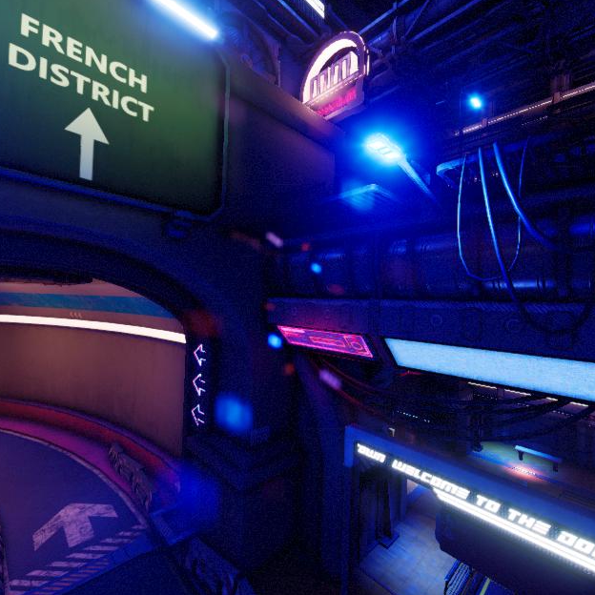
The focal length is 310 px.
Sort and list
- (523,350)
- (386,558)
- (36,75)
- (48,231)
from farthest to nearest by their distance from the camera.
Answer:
(386,558)
(48,231)
(36,75)
(523,350)

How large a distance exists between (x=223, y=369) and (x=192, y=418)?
12.7 feet

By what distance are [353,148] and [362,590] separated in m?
25.7

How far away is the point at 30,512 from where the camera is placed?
14482 mm

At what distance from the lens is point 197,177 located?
9.48 metres

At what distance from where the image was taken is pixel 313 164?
14.0 meters

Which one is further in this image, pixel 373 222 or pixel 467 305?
pixel 373 222

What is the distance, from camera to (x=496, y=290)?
6.98 metres

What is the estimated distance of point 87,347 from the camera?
76.6 feet

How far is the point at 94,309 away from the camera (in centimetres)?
2186

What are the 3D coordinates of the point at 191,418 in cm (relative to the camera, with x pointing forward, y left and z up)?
(1496, 521, -593)

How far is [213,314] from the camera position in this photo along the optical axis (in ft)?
41.3

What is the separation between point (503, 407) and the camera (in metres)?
23.4

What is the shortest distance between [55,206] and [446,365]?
10663 millimetres

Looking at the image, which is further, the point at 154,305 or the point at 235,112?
the point at 154,305

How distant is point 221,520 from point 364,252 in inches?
459

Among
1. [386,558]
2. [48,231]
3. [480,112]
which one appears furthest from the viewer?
[480,112]

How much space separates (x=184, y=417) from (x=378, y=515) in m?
9.88

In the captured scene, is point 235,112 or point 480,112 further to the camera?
point 480,112

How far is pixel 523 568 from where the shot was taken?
4871mm

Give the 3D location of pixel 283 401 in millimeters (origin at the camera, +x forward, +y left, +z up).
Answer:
(12950, 578, -4445)

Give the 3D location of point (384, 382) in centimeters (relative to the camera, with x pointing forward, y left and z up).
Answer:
(1443, -415, -405)

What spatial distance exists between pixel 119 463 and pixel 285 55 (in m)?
24.9
